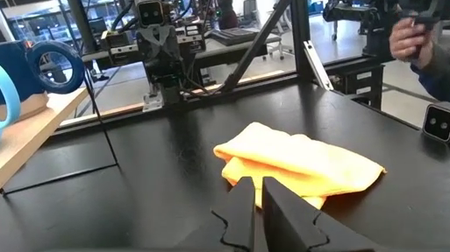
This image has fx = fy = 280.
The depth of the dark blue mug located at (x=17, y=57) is 33.3 centimetres.
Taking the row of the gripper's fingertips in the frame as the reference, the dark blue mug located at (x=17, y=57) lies above it.
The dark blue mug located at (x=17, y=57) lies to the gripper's left.
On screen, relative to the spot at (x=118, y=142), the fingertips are lower.
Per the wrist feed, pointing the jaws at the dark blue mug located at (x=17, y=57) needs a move up.
